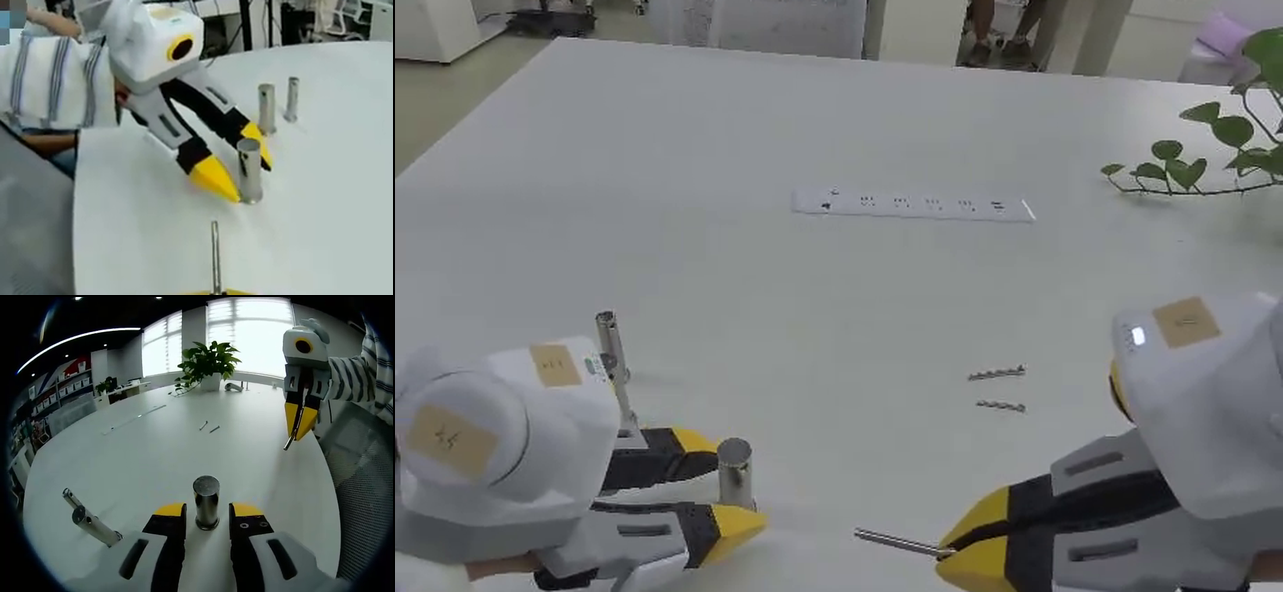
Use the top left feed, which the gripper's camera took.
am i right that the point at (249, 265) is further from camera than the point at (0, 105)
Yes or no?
no
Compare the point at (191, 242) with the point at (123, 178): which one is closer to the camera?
the point at (191, 242)
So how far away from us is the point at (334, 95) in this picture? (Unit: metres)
about 0.38m
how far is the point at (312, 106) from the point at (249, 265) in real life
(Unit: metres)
about 0.27m
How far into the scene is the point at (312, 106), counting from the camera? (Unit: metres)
about 0.36m
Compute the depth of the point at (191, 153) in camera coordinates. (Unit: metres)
about 0.21m
